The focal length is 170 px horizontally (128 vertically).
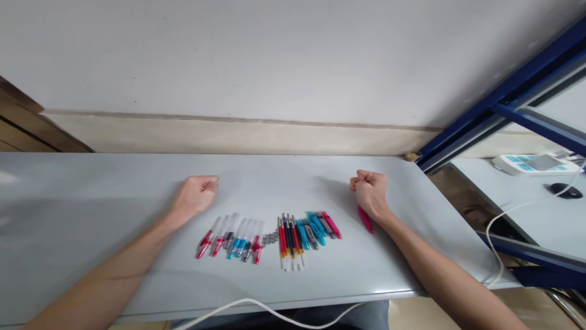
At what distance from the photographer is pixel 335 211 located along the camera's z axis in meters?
0.372

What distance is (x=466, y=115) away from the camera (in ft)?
1.260

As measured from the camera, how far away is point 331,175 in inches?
17.85

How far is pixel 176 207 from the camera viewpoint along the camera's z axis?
11.83 inches

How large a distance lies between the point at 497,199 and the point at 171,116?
844mm

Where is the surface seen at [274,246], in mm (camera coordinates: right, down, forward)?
(-32, 190, 311)

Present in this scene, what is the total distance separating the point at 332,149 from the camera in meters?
0.490

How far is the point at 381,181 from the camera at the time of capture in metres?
0.331

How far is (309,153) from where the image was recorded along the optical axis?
1.653 feet

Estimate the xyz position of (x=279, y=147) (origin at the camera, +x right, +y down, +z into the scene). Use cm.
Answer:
(-3.6, -6.3, 47.4)

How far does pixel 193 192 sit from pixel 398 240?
37.6 centimetres

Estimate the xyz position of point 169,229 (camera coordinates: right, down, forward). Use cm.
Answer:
(-20.4, 14.2, 29.2)

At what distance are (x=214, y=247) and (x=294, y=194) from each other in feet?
0.638

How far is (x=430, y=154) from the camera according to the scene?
49.4 centimetres

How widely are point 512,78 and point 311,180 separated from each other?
18.18 inches

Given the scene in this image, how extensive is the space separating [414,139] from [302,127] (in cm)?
31.3

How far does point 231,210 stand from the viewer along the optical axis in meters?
0.358

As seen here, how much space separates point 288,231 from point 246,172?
211 millimetres
